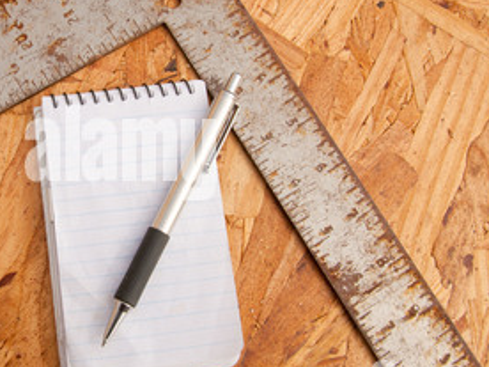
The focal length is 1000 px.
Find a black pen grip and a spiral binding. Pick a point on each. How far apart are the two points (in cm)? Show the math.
Black pen grip: pixel (142, 266), depth ~ 44.7 cm
Spiral binding: pixel (123, 93), depth ~ 47.4 cm
Gap in the image plane ~ 8.0 cm
Depth gap = 47.4 - 44.7 = 2.7 cm
Distance = sqrt(gap in the image plane**2 + depth gap**2) = sqrt(8.0**2 + 2.7**2) = 8.4 cm
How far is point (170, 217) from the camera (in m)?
0.453
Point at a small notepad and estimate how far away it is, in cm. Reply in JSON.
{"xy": [110, 226], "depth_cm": 46.1}
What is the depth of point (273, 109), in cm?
48.0
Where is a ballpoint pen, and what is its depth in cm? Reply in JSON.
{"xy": [176, 201], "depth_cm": 45.5}
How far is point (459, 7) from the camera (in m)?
0.501
